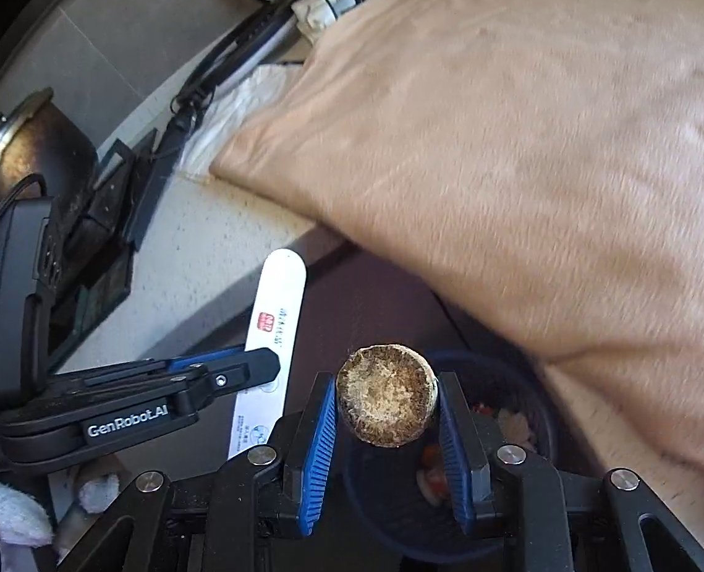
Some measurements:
From this vantage point, how far off is the point at (144, 114)? Measure in millimeters. Digits only.
616
Please identify which of the point at (114, 516) and the point at (384, 157) is nearest the camera.
point at (114, 516)
how far the point at (114, 516) from the point at (384, 157)
Measure in millimeters. Digits only.
223
please estimate depth for the point at (330, 247)
Measure in millimeters. Digits only.
278
what's the real distance the point at (144, 114) to the point at (246, 258)
Measure in millimeters. Digits only.
574
is the point at (580, 291) closer than 200 mm to the camera
yes
How far back from the lens is the point at (246, 258)? Measure in millimeters. Digits only.
273
